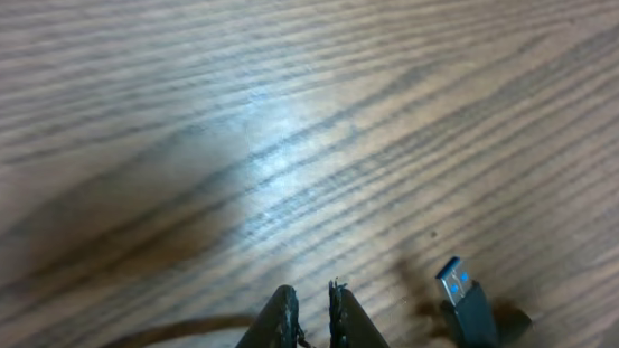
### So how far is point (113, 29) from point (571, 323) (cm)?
24.1 centimeters

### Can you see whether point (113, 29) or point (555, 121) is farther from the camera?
point (555, 121)

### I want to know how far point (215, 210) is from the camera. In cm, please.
13.3 centimeters

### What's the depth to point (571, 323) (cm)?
17.7 centimeters

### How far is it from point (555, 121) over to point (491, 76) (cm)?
4.4 centimeters

